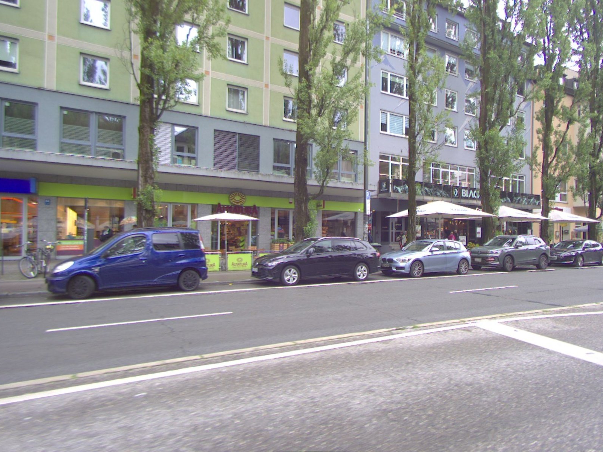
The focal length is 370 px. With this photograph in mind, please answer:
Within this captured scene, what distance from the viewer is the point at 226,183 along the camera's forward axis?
71.1ft

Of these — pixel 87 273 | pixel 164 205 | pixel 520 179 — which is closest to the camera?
pixel 87 273

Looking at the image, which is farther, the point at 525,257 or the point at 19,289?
the point at 525,257

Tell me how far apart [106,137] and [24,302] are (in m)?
12.9

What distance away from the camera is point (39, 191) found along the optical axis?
17.6m

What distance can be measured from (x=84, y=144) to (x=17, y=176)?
10.3 ft

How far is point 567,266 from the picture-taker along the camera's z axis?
17646 millimetres

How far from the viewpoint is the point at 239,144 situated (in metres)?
22.2

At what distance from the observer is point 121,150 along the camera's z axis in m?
19.3

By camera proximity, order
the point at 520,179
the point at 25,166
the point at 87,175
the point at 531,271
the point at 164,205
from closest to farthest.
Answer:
the point at 531,271 → the point at 25,166 → the point at 87,175 → the point at 164,205 → the point at 520,179

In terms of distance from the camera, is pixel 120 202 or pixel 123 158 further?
pixel 120 202

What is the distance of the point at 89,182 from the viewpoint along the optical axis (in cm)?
1856

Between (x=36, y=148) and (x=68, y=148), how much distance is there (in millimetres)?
1241

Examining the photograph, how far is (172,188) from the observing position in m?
20.3

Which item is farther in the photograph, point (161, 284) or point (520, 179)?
point (520, 179)

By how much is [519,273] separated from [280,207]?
1400 cm

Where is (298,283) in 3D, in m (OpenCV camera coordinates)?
(-0.09, 1.67, 11.14)

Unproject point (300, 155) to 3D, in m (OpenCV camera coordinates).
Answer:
(-0.01, -3.24, 17.76)

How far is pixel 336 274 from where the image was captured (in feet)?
44.7

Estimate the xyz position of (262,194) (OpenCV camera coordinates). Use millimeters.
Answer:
(-2366, -1855, 22659)

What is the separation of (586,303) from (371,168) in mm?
20263

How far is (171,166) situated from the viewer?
18573 mm

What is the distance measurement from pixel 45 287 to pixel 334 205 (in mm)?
17758
